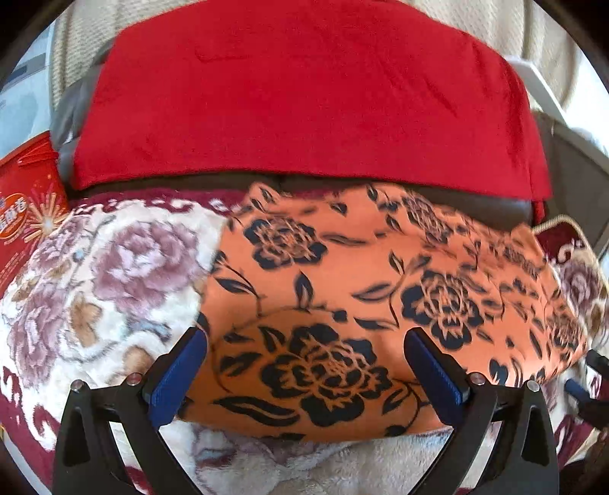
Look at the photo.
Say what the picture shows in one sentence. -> A robot's gripper with blue pads on its fingers is in front of an orange pillow with dark flowers, which lies on a floral blanket.
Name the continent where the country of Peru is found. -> Peru is in South America.
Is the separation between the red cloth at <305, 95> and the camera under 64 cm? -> yes
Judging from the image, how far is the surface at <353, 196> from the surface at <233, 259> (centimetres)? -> approx. 15.8 cm
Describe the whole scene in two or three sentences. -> An orange pillow with a dark floral print rests on a plush blanket patterned with large flowers, on what looks like a dark padded seat. A red cloth is draped over the backrest behind it, and a shiny red bag stands at the left edge. Black gripper fingers with blue pads reach in from the bottom of the view.
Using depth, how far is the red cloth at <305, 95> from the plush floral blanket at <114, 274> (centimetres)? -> approx. 39.4 cm
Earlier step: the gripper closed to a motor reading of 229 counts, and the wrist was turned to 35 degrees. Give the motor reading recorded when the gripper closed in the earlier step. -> The motor reading was 229 counts.
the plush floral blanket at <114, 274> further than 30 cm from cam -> no
